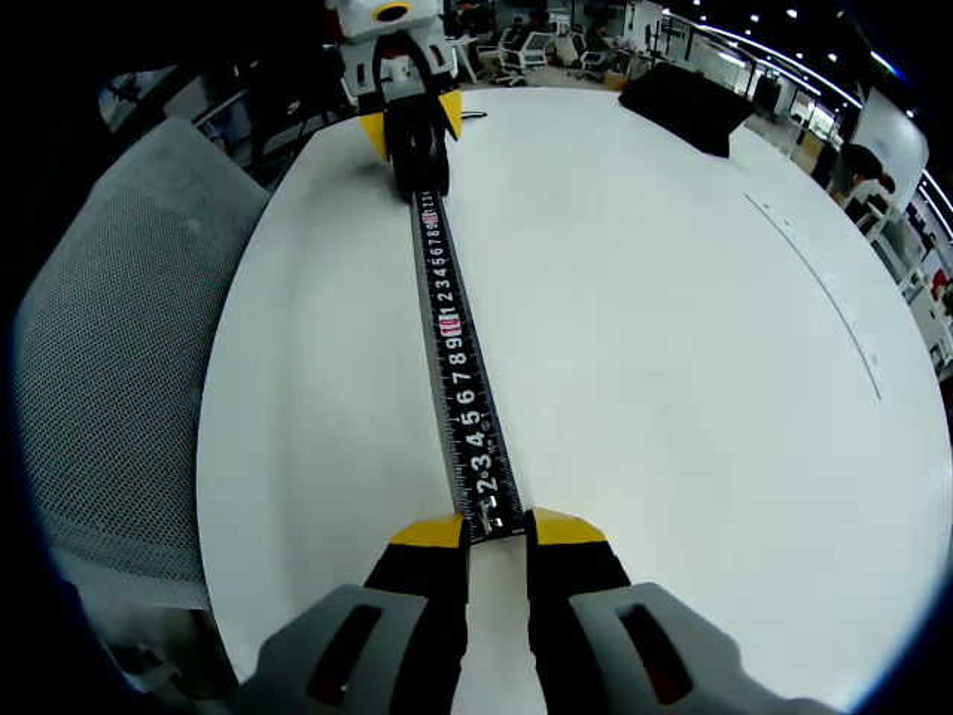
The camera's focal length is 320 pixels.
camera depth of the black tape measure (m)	0.13
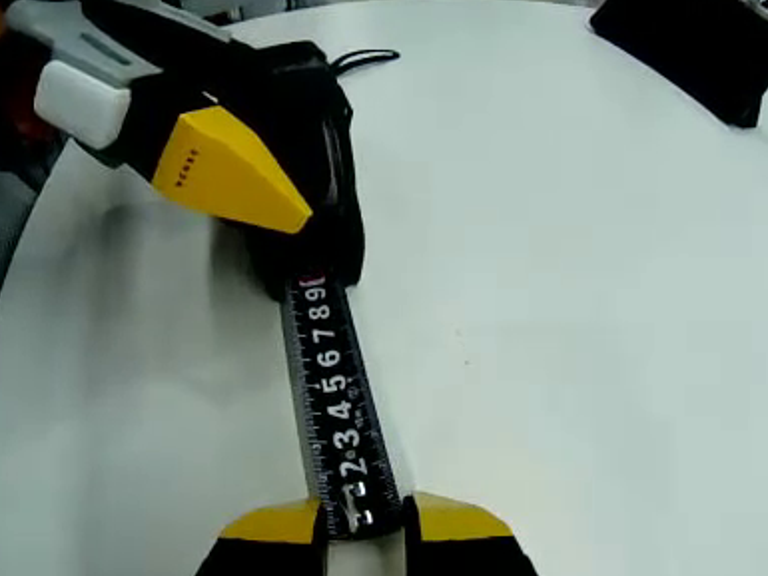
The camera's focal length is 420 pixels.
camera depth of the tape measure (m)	0.12
